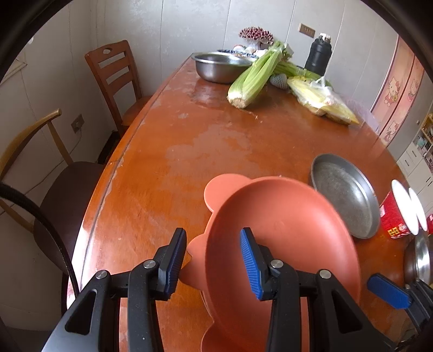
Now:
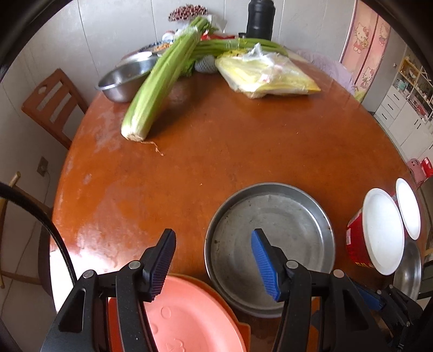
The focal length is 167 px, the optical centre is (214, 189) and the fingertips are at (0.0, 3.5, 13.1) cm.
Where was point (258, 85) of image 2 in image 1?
[322, 104]
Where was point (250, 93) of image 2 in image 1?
[315, 109]
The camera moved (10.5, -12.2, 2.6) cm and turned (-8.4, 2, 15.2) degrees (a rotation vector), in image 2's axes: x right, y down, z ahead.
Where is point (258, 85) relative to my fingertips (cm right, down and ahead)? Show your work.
Match in image 1: (322, 104)
Lens distortion: too large to triangulate
Depth by eye ≈ 24.3 cm
Right of the camera ≈ 7.6 cm
Down from the camera ≈ -18.3 cm
From the fingertips = (right, down, depth) - fingertips = (7.6, -18.3, 24.3) - (0.0, 3.5, 13.1) = (7.6, -21.8, 11.2) cm
If I closed now, would that point be between the fingertips? no
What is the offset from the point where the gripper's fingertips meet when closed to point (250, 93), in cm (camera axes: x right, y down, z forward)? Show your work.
Match in image 1: (315, 109)
Lens distortion: too large to triangulate
Depth by eye ≈ 26.7 cm
Right of the camera ≈ 6.6 cm
Down from the camera ≈ -17.7 cm
From the fingertips = (right, down, depth) - fingertips = (6.6, -17.7, 26.7) - (0.0, 3.5, 13.1) = (6.6, -21.2, 13.6) cm
If I closed now, would that point be between the fingertips? no
